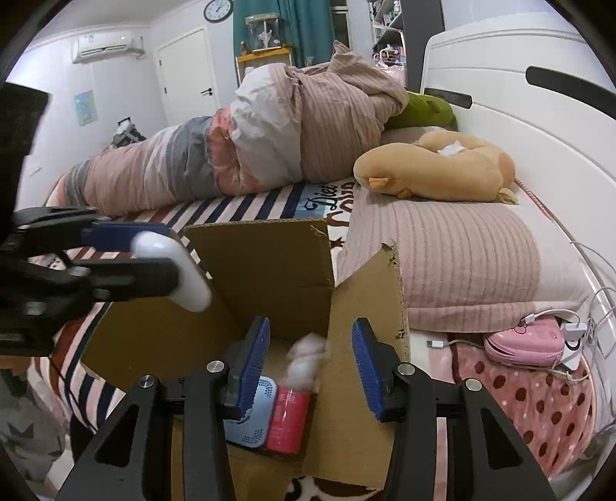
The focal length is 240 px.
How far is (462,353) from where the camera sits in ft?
0.76

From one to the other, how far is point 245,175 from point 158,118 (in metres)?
3.13

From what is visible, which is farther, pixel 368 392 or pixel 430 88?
pixel 430 88

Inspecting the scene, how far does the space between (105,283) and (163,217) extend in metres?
0.67

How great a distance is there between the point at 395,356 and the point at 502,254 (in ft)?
0.80

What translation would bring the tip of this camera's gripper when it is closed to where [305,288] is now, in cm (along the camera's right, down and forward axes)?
(-0.3, -1.4, 8.1)

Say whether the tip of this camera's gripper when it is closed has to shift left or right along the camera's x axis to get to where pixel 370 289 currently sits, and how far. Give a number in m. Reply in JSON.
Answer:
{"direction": "right", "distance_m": 0.040}

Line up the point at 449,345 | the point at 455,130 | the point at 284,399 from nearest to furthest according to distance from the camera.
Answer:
1. the point at 284,399
2. the point at 449,345
3. the point at 455,130

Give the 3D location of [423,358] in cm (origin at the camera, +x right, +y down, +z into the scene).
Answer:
(13.6, 11.2, 23.9)

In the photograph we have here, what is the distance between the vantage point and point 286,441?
17.2cm

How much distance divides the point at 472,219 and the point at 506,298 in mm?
118

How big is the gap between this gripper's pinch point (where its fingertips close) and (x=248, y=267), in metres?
0.10

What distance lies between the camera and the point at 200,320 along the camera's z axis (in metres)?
0.23

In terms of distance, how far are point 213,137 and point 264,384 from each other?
586 mm

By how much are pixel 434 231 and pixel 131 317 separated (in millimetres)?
338

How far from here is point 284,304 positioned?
0.23 meters

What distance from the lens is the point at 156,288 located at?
0.288ft

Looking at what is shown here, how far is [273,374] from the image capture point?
24.8cm

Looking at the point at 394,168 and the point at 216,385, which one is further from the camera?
the point at 394,168

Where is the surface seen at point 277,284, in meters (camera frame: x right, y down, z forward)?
(-0.027, 0.020, 0.214)

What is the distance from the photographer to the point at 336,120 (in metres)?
0.46

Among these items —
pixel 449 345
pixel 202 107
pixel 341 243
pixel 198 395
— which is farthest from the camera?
pixel 202 107

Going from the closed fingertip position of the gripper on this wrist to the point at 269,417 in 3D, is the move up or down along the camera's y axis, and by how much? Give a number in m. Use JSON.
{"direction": "down", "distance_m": 0.112}

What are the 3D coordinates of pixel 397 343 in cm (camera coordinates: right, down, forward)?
(4.4, 4.0, 10.6)

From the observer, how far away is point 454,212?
0.29 m

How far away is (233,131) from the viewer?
0.50m

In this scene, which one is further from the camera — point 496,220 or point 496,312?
point 496,220
